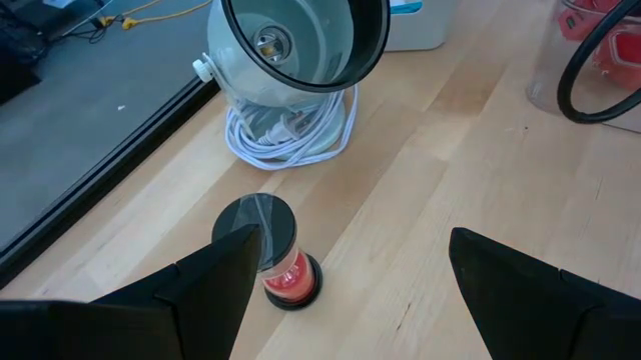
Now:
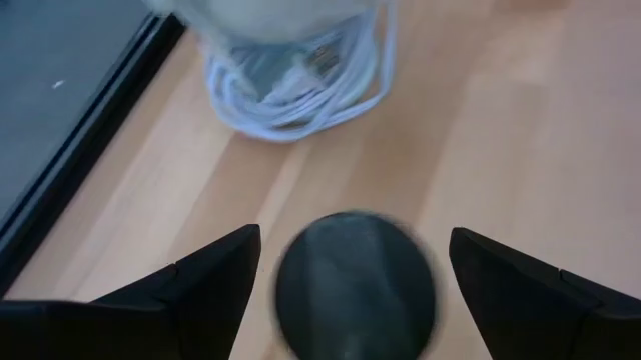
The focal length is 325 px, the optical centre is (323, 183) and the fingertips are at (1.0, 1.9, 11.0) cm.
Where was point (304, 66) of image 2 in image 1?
[287, 123]
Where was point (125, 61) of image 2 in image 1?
[175, 103]
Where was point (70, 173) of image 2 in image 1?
[114, 173]
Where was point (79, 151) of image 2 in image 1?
[131, 155]
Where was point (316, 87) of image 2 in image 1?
[293, 137]
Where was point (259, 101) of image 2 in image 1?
[255, 141]
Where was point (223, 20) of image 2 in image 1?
[239, 89]
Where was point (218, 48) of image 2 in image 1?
[234, 104]
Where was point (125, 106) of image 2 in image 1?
[169, 131]
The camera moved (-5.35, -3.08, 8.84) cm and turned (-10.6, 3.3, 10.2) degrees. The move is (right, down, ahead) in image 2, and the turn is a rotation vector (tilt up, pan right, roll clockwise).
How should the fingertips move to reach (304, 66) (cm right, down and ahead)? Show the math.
Same point in image 1: (287, 123)
Lens distortion: small
With the camera's turn undone = (287, 123) rotated by (10.6, -3.3, -10.2) degrees = (249, 67)
Parallax in x = 249 - 304 = -55 px
Pixels from centre = 249 - 323 = -74 px
Depth = (focal length · move right - pixels from centre · move ahead) / parallax = (325 · (-5.35) - (-74) · 8.84) / (-55) = (-1738.75 - (-654.16)) / (-55) = -1084.59 / (-55) = 19.7 cm
Right of the camera = (x - centre x) · depth / focal length = (304 - 323) · 19.7 / 325 = -1.2 cm
Down from the camera = (y - centre y) · depth / focal length = (66 - 183) · 19.7 / 325 = -7.1 cm
From the fingertips = (right, down, depth) - fingertips = (-1.2, -7.1, 19.7) - (1.0, 1.9, 11.0) = (-2.2, -9.0, 8.7) cm
Between the fingers? no
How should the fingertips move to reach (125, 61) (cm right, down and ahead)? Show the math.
Same point in image 1: (175, 103)
Lens distortion: small
With the camera's turn undone = (175, 103) rotated by (10.6, -3.3, -10.2) degrees = (123, 65)
Parallax in y = 65 - 61 = 4 px, too small to triangulate
Depth ≈ 26.3 cm
Right of the camera ≈ -16.2 cm
Down from the camera ≈ -10.0 cm
From the fingertips = (right, down, depth) - fingertips = (-16.2, -10.0, 26.3) - (1.0, 1.9, 11.0) = (-17.2, -11.9, 15.3) cm
Between the fingers? no
